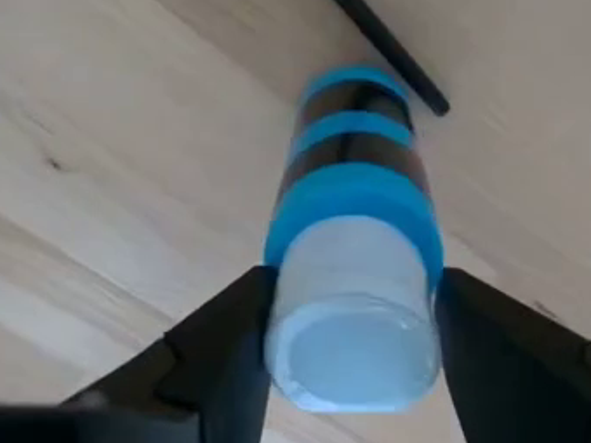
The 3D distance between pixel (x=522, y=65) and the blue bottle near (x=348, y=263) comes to 4.2 inches.
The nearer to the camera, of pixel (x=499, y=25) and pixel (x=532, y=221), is pixel (x=499, y=25).
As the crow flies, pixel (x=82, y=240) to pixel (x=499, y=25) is 6.0 inches.
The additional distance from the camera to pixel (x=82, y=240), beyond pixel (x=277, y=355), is 4.4 inches.
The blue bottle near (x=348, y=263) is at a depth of 3.4 inches.
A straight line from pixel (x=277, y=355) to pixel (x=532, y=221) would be 5.1 inches long.
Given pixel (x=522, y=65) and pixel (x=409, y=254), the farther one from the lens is pixel (x=522, y=65).
